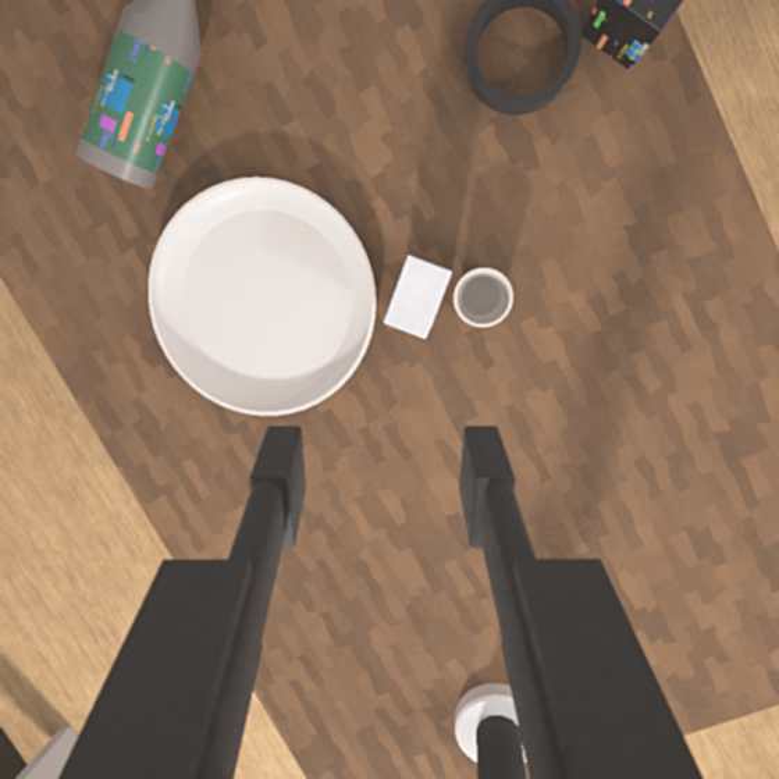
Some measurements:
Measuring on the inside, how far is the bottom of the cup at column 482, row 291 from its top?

0.049 metres.

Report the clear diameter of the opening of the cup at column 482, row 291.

0.045 metres.

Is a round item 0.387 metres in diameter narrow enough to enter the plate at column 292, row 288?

No.

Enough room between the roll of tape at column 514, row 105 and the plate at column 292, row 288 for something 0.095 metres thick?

Yes.

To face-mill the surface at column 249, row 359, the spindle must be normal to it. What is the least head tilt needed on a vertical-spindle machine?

0 deg.

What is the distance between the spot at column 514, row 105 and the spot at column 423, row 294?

0.189 metres.

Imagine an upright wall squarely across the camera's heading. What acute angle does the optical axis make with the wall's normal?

77 deg.

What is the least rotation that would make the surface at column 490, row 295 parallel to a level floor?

1 deg.

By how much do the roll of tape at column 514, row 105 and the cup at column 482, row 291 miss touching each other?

0.135 metres.

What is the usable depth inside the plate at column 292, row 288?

0.018 metres.

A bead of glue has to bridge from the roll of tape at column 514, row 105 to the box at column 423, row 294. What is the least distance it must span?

0.142 metres.

